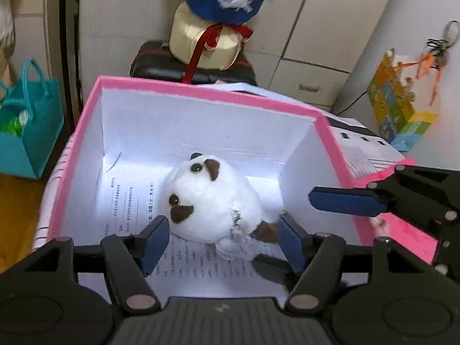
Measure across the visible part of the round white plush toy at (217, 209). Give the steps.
Physical size ≈ 7.2 cm
Edge pixels: (182, 238), (250, 183)
Apparent size = √((250 - 182)² + (238 - 183)²) = 87 px
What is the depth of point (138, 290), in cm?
6.3
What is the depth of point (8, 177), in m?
0.879
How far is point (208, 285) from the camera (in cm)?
22.3
